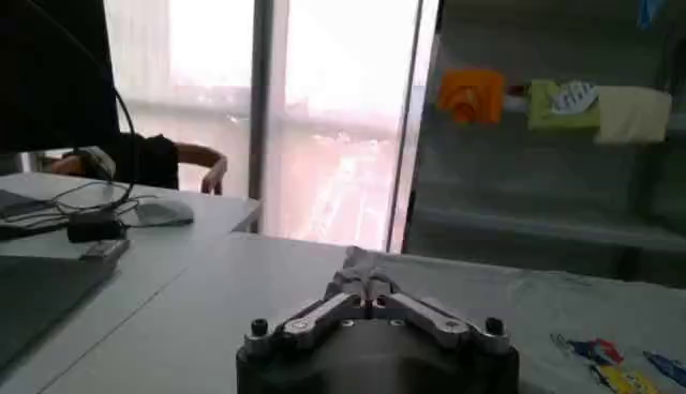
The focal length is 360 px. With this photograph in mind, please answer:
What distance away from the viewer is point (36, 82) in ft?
2.093

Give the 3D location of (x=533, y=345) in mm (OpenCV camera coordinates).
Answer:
(211, 161, 391)

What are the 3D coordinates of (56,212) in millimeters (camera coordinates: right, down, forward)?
(-498, 19, 606)

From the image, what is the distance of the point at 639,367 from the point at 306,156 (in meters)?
1.490

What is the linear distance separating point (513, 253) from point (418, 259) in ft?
3.566

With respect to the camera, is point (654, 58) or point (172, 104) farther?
point (172, 104)

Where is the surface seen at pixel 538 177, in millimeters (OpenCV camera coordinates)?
(785, -98, 1421)

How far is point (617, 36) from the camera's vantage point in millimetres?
1290

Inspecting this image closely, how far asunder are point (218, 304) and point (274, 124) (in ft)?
4.594

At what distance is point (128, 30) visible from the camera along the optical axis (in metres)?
1.677

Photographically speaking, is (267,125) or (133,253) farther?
(267,125)

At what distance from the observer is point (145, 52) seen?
169.8 cm

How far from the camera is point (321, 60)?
1.602m

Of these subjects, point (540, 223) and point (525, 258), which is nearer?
point (540, 223)

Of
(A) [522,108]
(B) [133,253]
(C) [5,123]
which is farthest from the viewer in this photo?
(A) [522,108]

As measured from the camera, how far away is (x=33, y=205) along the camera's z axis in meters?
0.638

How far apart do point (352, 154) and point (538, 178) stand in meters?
0.803

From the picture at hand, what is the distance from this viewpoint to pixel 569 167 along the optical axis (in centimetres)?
140.1

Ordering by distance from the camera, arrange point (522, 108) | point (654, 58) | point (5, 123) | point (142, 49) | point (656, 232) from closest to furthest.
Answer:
point (5, 123), point (522, 108), point (656, 232), point (654, 58), point (142, 49)

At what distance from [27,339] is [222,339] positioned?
165 millimetres

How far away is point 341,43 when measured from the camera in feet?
5.147

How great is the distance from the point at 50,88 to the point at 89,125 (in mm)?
97

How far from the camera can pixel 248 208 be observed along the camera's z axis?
2.467 ft
